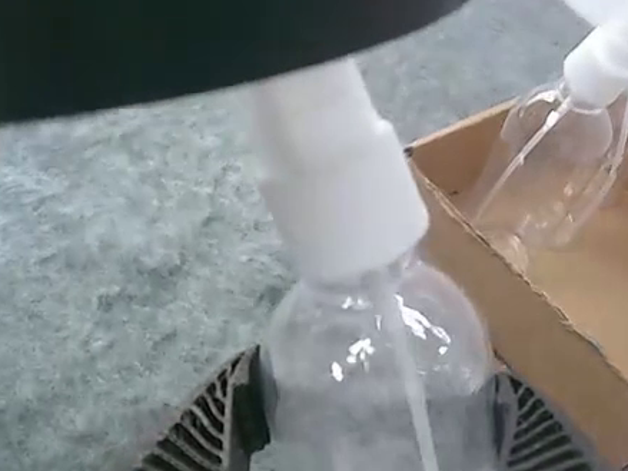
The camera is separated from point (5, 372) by 0.240 m.
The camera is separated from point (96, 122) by 0.317 m.
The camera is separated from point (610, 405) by 0.243 m.
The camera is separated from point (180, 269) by 0.277 m.
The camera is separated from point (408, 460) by 0.115 m.
